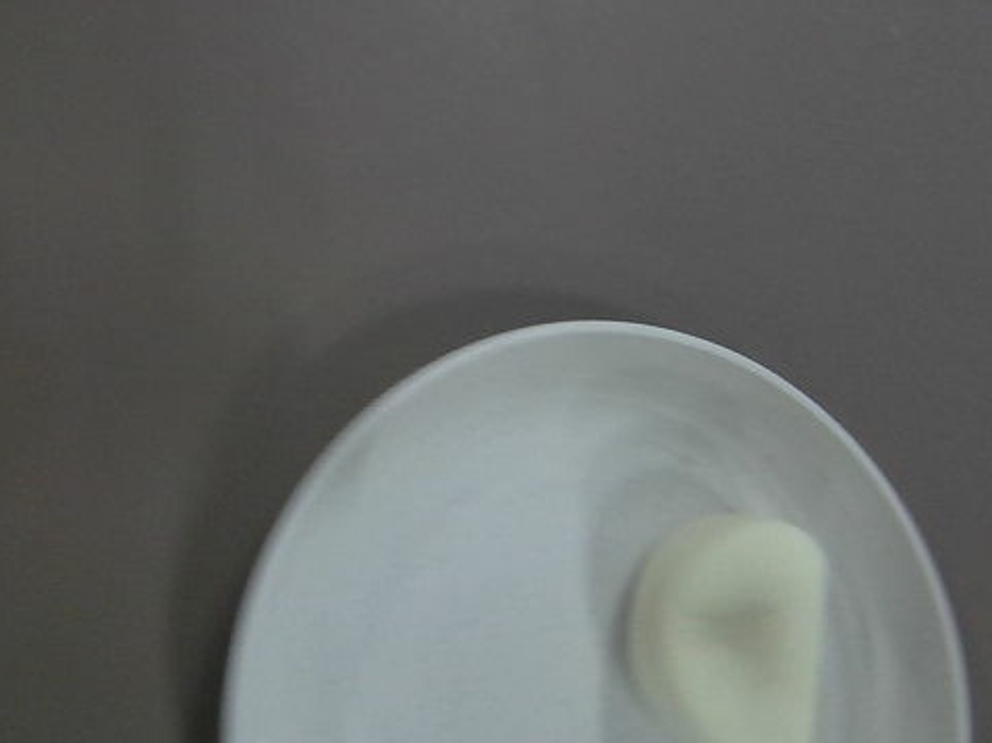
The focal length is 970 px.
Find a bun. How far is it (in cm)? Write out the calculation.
Pixel: (735, 629)
Edges: (626, 624), (825, 633)
Size in pixels = √((825 − 626)² + (633 − 624)²) = 199 px
Physical size ≈ 5.7 cm
Depth = focal length × physical size ÷ size in pixels = 970 × 5.7 ÷ 199 = 27.8 cm
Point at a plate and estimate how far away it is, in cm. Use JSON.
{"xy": [405, 451], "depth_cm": 25.4}
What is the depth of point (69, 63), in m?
0.266
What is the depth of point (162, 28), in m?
0.272
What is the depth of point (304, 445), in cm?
26.3
